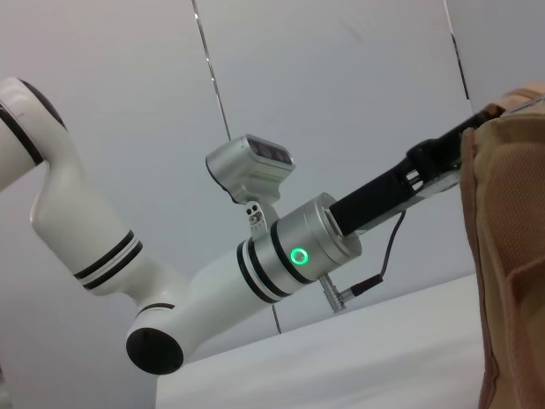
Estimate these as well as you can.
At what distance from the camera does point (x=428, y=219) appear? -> 87.4 cm
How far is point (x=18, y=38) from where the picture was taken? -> 76.2 cm
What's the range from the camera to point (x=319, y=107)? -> 84.0 cm
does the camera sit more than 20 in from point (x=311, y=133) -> yes
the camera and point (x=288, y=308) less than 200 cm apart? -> yes
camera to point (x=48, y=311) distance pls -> 75.9 cm
